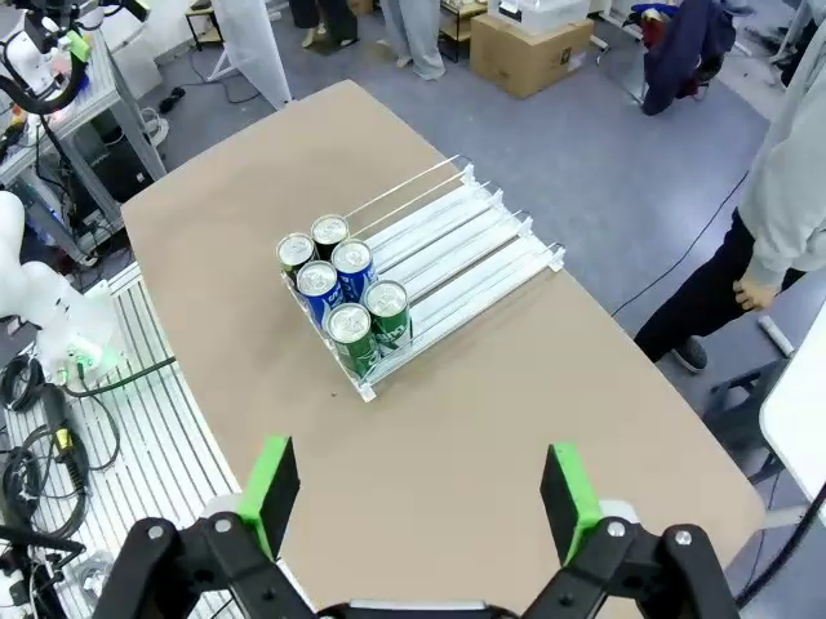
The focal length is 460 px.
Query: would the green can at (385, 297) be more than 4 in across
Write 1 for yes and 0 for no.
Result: 0
